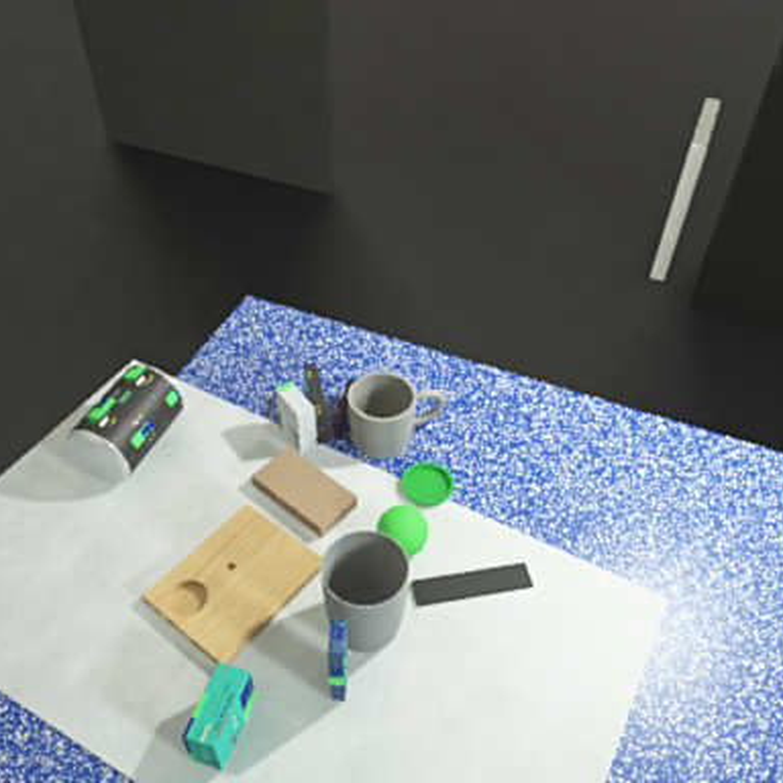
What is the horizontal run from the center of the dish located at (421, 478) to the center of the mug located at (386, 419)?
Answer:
approximately 86 mm
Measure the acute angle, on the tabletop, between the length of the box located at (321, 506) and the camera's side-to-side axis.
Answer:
approximately 40 degrees
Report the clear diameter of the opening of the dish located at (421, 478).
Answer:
approximately 47 mm
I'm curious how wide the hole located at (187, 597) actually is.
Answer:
approximately 37 mm
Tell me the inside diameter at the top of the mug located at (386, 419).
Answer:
approximately 66 mm
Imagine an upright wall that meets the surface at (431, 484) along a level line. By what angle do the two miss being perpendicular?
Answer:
approximately 1 degree
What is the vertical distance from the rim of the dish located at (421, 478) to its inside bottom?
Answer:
approximately 6 mm
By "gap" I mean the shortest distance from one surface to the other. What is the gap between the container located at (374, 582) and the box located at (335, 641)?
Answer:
approximately 11 mm
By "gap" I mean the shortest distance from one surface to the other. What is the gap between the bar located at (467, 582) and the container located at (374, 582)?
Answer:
approximately 17 mm
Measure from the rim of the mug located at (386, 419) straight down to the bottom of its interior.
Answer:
approximately 62 mm
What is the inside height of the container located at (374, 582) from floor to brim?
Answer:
approximately 87 mm
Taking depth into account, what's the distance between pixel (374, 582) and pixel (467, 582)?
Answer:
approximately 89 mm
